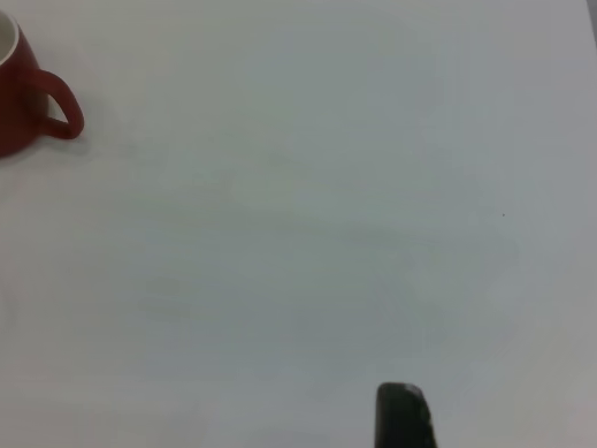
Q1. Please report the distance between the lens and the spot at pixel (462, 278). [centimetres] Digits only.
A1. 53.5

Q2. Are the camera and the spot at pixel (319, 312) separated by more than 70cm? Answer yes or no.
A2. No

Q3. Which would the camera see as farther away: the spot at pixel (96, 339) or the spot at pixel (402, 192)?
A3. spot at pixel (402, 192)

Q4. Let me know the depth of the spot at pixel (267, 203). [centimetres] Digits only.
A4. 55.5

